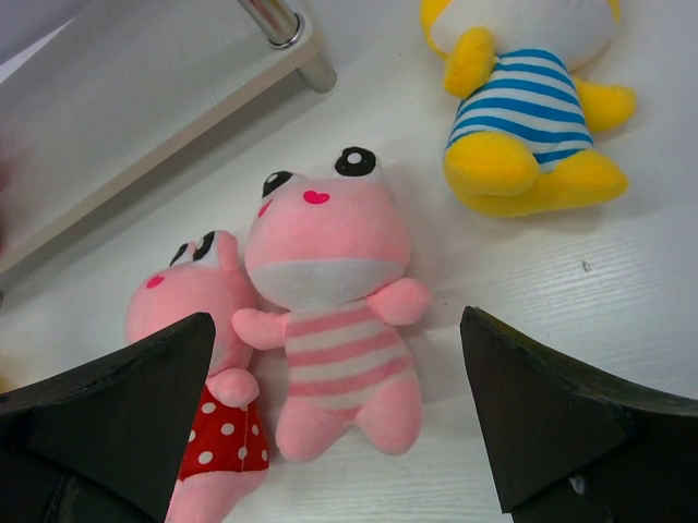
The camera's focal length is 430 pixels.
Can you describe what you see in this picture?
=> Three plush toys, two mostly pink and one yellow with blue and white stripes, lie on a white surface beside a raised board, with two dark gripper fingers in the foreground.
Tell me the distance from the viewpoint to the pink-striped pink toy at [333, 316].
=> approximately 25.8 cm
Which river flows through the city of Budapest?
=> The Danube flows through Budapest.
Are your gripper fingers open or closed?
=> Open
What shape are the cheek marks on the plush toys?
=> Heart-shaped
